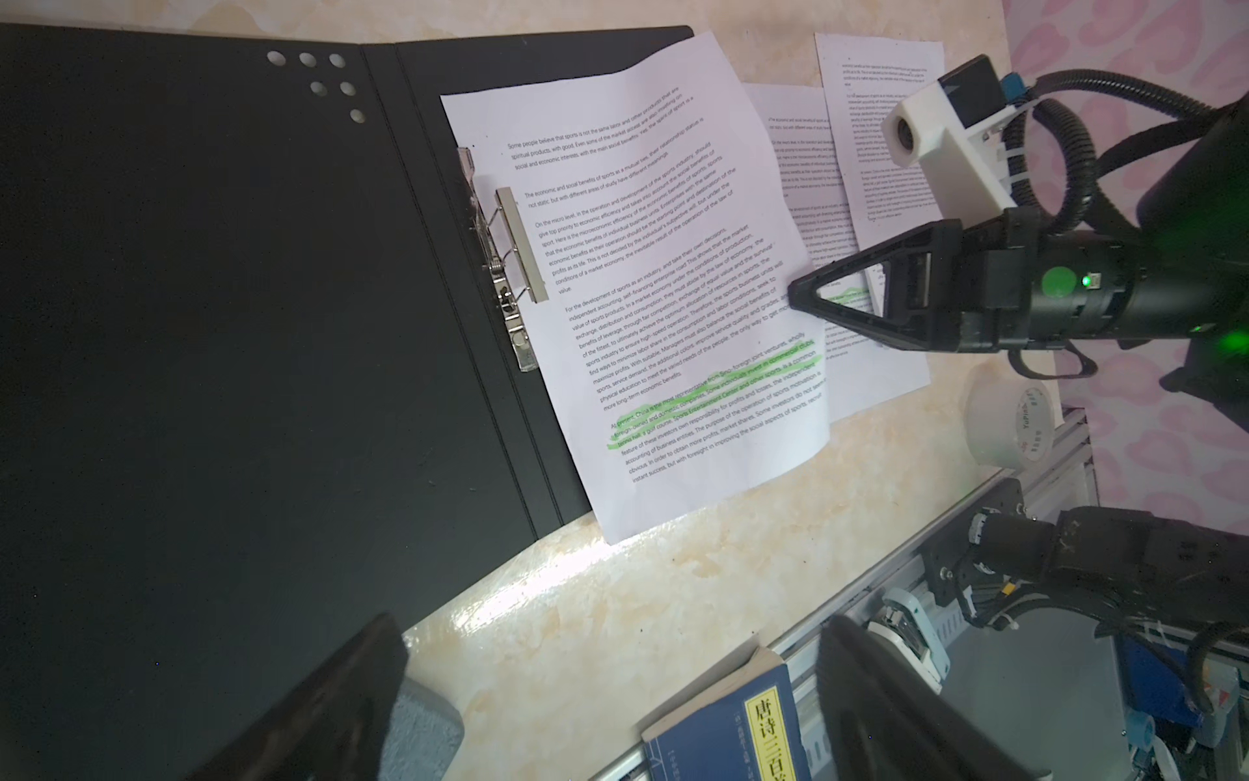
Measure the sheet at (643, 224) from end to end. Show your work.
Physical size ≈ 30.7 cm
Endpoints: (590, 78), (740, 490)
Size in pixels = √((740 − 590)² + (490 − 78)²) = 438 px
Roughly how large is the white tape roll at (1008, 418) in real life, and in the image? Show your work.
Physical size ≈ 9.8 cm
Endpoints: (1002, 466), (1017, 377)
Size in pixels = √((1017 − 1002)² + (466 − 377)²) = 90 px
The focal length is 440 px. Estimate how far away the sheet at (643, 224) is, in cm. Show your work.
Distance from the camera = focal length × physical size / size in pixels = 440 × 30.7 / 438 = 30.8 cm
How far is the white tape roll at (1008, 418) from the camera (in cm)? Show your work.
Distance from the camera = focal length × physical size / size in pixels = 440 × 9.8 / 90 = 47.9 cm
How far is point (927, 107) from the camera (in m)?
0.24
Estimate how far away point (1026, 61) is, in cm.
60.9
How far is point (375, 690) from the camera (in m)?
0.08
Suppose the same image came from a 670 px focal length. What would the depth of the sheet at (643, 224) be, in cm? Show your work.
Distance from the camera = focal length × physical size / size in pixels = 670 × 30.7 / 438 = 47.0 cm
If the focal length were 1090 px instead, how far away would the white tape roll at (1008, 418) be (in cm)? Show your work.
Distance from the camera = focal length × physical size / size in pixels = 1090 × 9.8 / 90 = 118.7 cm
